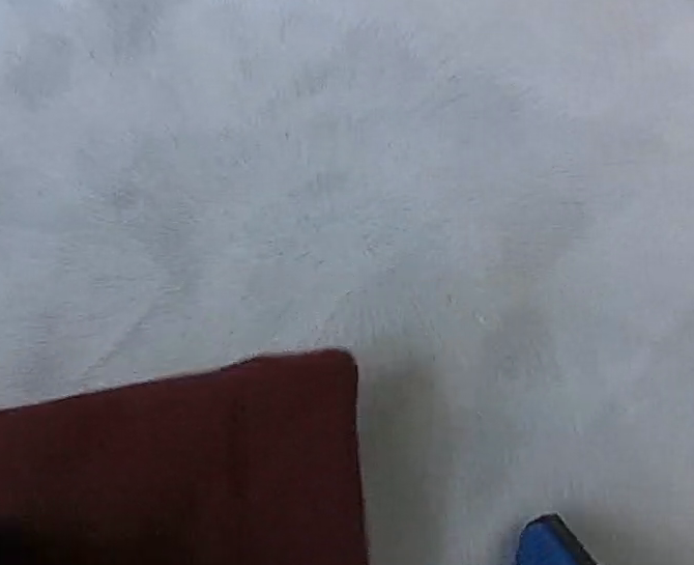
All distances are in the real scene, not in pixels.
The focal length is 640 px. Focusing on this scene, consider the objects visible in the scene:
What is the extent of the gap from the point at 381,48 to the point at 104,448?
4.80 inches

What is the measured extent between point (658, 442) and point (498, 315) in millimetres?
43

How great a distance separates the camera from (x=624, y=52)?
0.532 ft

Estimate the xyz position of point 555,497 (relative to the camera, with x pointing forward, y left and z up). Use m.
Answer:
(0.112, -0.041, -0.040)

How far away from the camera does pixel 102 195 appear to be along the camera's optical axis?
0.482 ft

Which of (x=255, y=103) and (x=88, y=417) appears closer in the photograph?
(x=88, y=417)

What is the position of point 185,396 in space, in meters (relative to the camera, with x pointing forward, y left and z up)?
(0.121, 0.032, -0.022)

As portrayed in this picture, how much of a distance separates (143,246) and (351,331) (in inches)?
2.04

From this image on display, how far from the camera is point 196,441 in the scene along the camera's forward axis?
117 mm

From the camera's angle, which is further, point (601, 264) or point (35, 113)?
point (35, 113)

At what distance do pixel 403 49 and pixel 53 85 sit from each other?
0.10m

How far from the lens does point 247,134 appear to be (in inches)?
6.00

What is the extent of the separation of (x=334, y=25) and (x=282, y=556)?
13.7cm

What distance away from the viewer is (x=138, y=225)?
142 mm

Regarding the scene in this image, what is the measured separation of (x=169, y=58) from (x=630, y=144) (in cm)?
12.5

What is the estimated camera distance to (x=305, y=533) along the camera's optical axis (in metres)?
0.11

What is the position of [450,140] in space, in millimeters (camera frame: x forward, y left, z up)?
(149, -25, 34)

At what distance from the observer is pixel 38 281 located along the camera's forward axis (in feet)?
0.45

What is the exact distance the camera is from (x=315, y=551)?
108mm

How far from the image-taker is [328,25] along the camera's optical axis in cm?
16.9
